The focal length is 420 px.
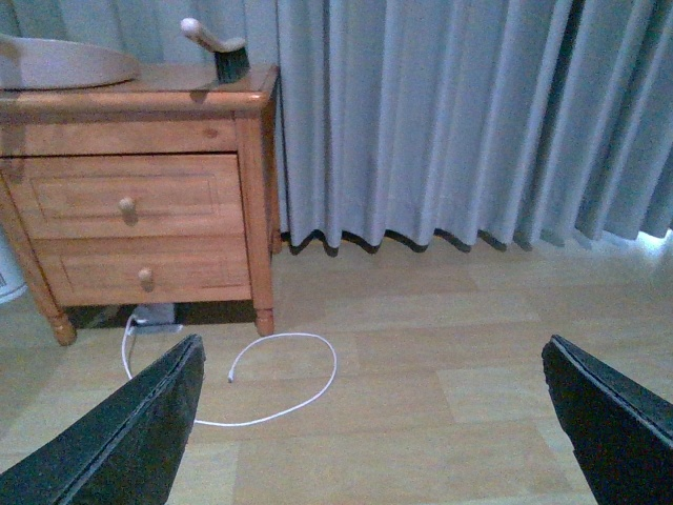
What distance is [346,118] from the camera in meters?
1.047

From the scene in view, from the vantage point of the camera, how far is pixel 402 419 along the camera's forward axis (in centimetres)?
73.9

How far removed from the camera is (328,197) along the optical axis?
1.154 meters

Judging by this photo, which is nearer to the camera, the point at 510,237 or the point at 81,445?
the point at 81,445

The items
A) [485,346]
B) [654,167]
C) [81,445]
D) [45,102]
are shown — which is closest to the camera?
[81,445]

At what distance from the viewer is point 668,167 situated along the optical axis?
117.6cm

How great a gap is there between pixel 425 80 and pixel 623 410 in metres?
1.013

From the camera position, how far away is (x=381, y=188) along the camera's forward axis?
44.14 inches

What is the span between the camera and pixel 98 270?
0.783 m

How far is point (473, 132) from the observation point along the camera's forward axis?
107.9 centimetres

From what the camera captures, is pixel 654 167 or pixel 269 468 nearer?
pixel 269 468

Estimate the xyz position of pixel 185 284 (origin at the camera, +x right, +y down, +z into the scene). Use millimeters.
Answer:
(-296, 53, 819)

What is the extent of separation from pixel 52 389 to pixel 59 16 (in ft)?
2.521

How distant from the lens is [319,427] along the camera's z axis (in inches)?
28.40

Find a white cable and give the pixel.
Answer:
(334, 363)

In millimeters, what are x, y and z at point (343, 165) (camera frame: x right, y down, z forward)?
(18, -244, 1115)

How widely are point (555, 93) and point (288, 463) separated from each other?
1.035 meters

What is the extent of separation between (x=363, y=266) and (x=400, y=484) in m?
0.609
